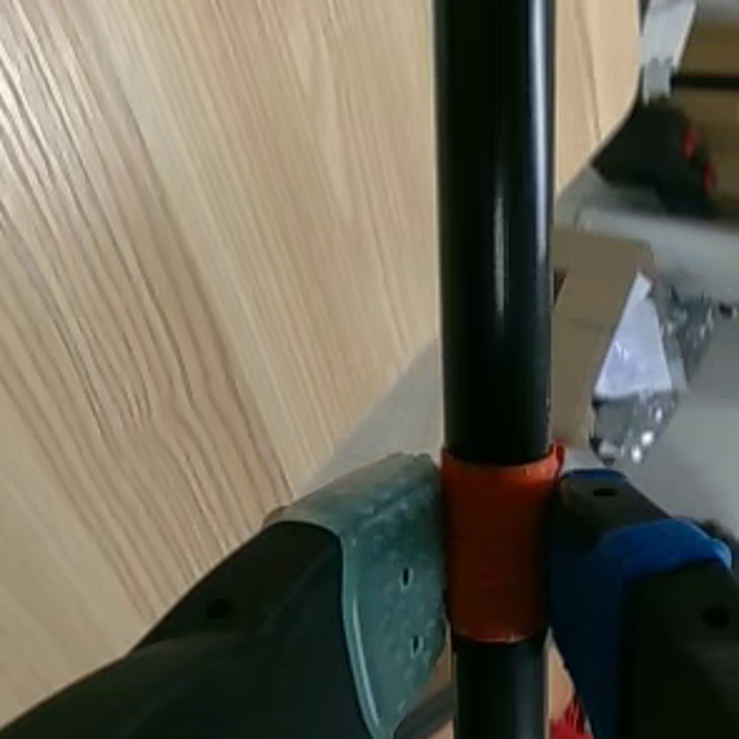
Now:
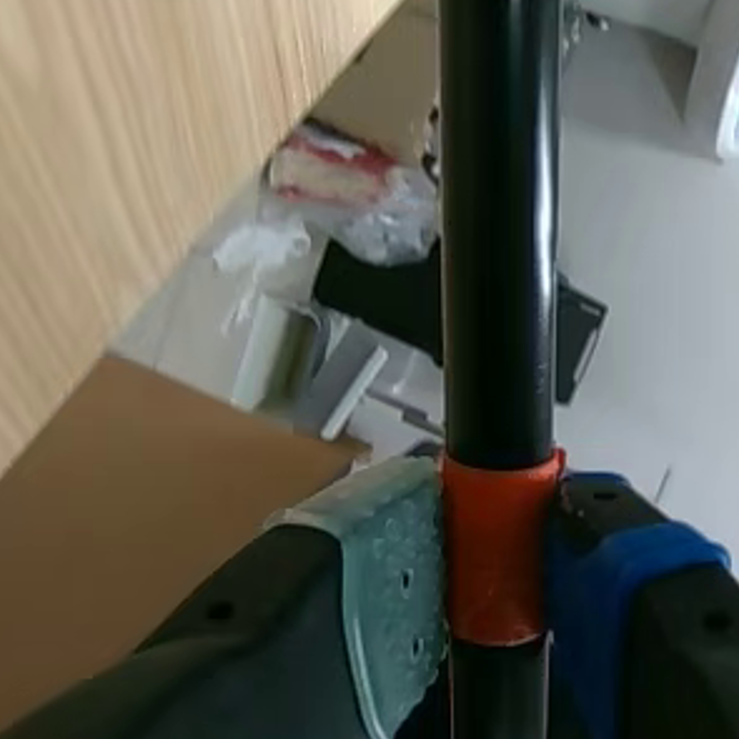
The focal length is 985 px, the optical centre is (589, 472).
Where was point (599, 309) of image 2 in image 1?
out of view
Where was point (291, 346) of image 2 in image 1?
hidden
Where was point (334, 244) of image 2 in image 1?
hidden
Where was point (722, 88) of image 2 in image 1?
out of view
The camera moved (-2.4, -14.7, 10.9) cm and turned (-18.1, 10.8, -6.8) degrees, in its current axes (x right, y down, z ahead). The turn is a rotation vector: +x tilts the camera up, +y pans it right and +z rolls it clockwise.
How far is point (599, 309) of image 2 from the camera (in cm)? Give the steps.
In image 1: out of view, so can't triangulate
Depth by eye ~ 212.6 cm
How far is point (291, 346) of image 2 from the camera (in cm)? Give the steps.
In image 1: hidden, so can't triangulate
Depth by eye ~ 218.4 cm
